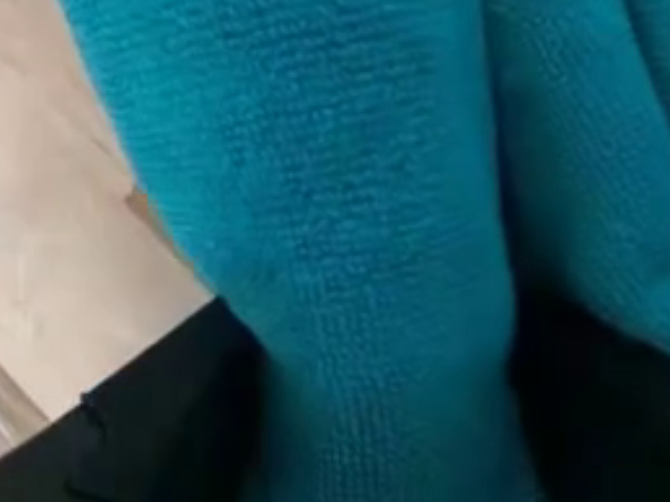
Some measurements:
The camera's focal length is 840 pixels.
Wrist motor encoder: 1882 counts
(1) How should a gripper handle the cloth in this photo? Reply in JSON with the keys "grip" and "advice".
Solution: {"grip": "gentle pinch", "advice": "Pinch a raised fold and lift slowly so the soft fabric does not snag or slip."}
(2) I'd like to know the distance between the towel @ (x=345, y=34) and the surface at (x=479, y=275). Measure in inches. Tell me briefly.
Solution: ~1.1 inches
(3) Where along the depth axis is the towel @ (x=345, y=34), counting from the camera? Measure in inches. Tell me briefly.
Solution: Around 3.0 inches.
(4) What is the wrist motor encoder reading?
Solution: 1882 counts
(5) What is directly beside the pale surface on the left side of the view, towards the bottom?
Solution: A black area lies next to the pale surface at the lower left.
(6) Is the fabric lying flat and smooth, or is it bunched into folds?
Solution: It is bunched into loose folds.
(7) What's the length of the vector from the surface at (x=596, y=425) to the surface at (x=296, y=451)? Measure in inches. Tell me briefly.
Solution: About 1.2 inches apart.
